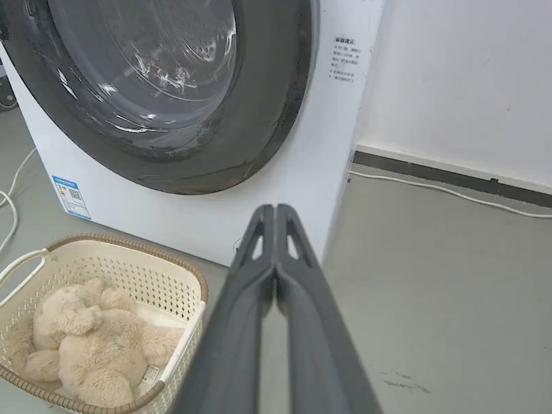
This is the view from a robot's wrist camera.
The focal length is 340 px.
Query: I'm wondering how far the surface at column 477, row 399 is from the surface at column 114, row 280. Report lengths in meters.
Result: Around 0.665 m
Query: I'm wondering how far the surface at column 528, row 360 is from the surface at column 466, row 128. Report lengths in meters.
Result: Around 0.561 m
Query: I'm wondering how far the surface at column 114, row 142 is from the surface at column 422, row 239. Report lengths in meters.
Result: Around 0.717 m
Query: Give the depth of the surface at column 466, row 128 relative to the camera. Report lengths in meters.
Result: Around 0.898 m
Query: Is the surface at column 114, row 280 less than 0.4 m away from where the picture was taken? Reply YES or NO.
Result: NO
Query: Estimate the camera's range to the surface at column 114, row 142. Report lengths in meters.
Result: Around 0.530 m
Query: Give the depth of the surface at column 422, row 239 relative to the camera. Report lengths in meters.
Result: Around 0.847 m
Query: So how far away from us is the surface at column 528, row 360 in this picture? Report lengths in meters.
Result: Around 0.625 m
